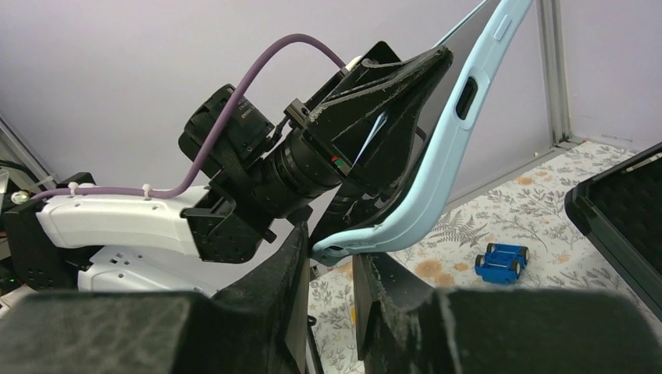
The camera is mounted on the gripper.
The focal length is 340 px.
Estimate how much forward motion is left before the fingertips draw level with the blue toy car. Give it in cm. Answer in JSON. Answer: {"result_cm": 15.2}
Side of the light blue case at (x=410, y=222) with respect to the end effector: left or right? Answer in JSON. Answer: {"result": "right"}
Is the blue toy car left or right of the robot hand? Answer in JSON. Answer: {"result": "right"}
